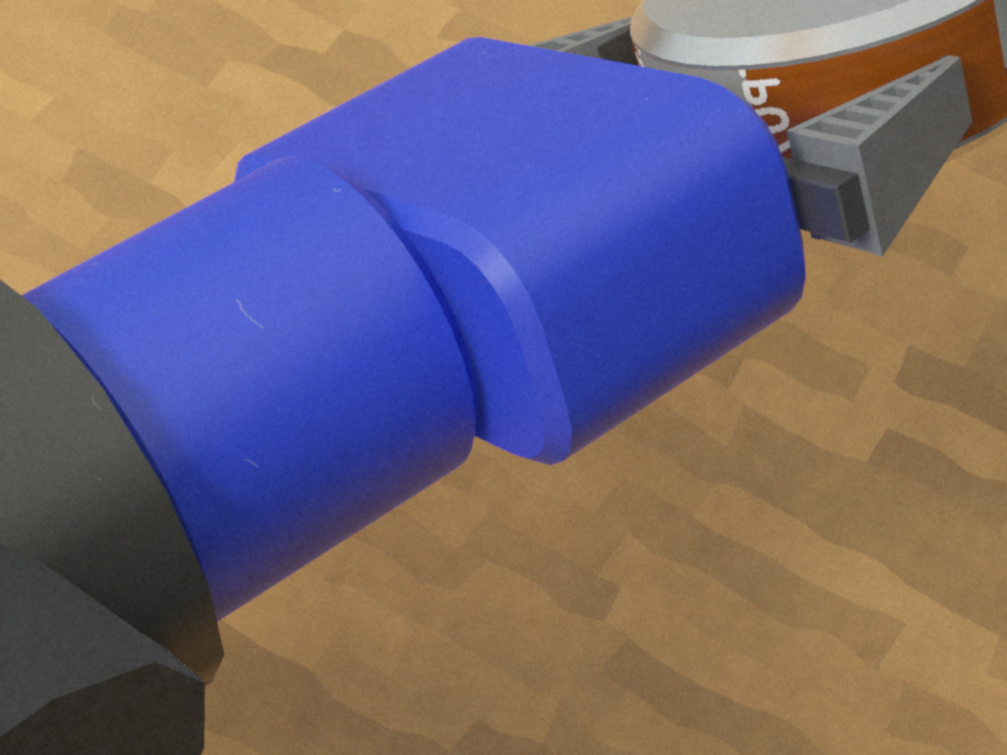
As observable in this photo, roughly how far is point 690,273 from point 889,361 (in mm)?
222

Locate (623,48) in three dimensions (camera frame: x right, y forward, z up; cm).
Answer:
(2.7, 44.2, 7.3)

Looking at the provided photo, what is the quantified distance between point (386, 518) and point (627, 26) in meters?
0.158

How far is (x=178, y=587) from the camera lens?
31.1cm

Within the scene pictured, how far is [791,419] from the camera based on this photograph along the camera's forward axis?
544mm

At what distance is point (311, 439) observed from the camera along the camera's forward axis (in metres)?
0.328

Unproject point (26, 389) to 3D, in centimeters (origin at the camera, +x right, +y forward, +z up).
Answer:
(-7.3, 30.4, -0.2)

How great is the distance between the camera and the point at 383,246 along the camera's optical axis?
33.7 cm

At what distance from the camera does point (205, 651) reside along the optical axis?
0.323 meters

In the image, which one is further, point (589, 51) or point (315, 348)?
point (589, 51)

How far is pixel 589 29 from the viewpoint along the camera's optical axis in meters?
0.445

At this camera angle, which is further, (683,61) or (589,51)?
(589,51)

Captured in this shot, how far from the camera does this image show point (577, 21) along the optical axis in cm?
60.4

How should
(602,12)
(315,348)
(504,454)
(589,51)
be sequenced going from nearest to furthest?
(315,348) → (589,51) → (504,454) → (602,12)

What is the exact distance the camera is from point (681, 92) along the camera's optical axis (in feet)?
1.156

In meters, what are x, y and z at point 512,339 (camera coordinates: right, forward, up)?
(0.002, 0.330, 0.006)

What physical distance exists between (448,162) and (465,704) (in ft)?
0.648

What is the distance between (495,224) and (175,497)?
6.9 cm

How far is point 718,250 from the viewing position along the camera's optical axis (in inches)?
13.59

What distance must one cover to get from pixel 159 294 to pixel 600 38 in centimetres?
15.0

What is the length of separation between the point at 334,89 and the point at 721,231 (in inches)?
10.69

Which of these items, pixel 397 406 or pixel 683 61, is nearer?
pixel 397 406

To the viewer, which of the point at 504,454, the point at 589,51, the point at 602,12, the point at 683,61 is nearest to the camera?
the point at 683,61
